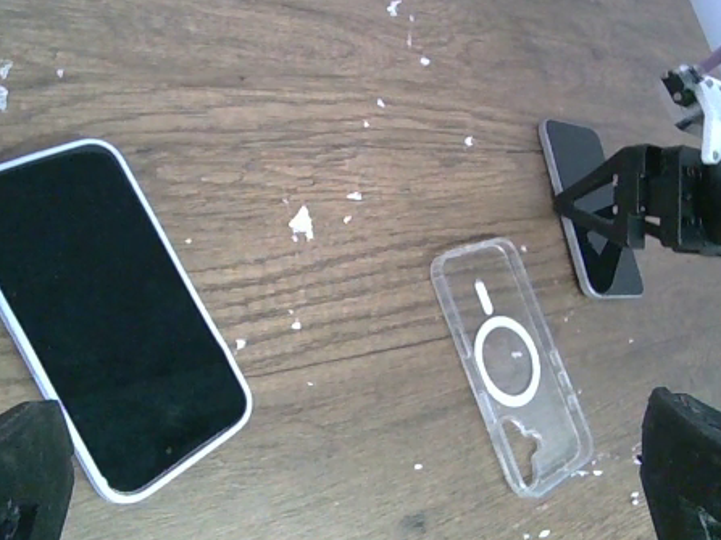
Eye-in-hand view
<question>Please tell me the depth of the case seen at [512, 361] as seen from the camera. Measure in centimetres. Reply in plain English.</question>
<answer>About 40.4 centimetres.</answer>
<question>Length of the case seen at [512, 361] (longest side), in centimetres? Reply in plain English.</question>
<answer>Roughly 15.6 centimetres at its longest.</answer>
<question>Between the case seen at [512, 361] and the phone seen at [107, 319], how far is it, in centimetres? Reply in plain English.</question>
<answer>Just about 25.2 centimetres.</answer>
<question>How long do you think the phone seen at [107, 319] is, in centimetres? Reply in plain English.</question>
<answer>15.1 centimetres, roughly.</answer>
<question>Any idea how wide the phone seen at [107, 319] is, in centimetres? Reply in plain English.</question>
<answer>Probably around 7.5 centimetres.</answer>
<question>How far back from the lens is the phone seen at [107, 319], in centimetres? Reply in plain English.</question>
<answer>Around 27.1 centimetres.</answer>
